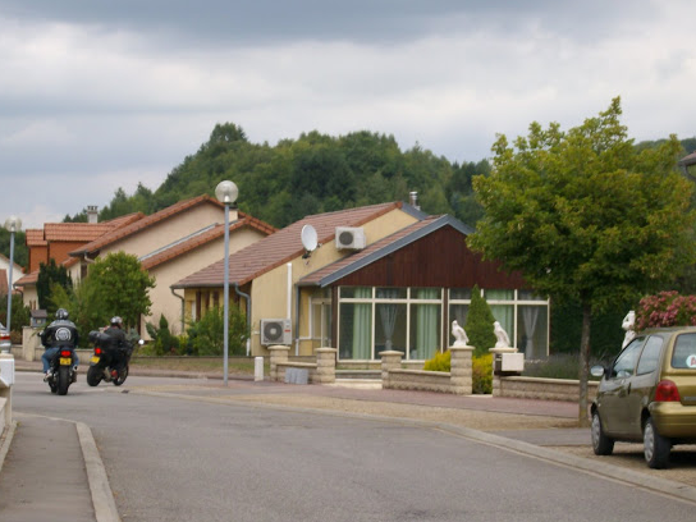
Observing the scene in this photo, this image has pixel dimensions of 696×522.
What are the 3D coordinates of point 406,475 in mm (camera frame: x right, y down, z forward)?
(619, 2279, 13857)

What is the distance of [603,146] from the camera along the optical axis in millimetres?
21067

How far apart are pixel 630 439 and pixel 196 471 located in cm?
515

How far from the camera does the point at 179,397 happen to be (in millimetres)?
29464

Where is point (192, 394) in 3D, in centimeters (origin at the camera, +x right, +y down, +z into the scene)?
(-366, 315, 3068)

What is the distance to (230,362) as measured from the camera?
145ft

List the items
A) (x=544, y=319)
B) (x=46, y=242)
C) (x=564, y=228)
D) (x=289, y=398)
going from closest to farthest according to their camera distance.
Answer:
(x=564, y=228) < (x=289, y=398) < (x=544, y=319) < (x=46, y=242)

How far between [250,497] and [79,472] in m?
2.09

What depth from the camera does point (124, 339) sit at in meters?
32.9

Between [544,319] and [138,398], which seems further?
[544,319]

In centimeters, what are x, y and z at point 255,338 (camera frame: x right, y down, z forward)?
(-351, 293, 4932)

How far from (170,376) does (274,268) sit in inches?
369

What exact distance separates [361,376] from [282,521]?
3128cm

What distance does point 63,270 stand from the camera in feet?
212

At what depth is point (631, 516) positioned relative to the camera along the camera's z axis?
1090 centimetres

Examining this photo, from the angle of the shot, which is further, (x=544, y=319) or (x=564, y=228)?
(x=544, y=319)

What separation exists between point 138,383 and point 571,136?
18.3 metres

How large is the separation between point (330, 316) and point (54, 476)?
3460 cm

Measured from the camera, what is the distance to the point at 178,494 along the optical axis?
39.6 ft

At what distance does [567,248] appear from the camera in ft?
67.3

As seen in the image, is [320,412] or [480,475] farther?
[320,412]

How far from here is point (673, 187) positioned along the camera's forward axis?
68.0 ft

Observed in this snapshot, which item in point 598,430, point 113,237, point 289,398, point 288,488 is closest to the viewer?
point 288,488
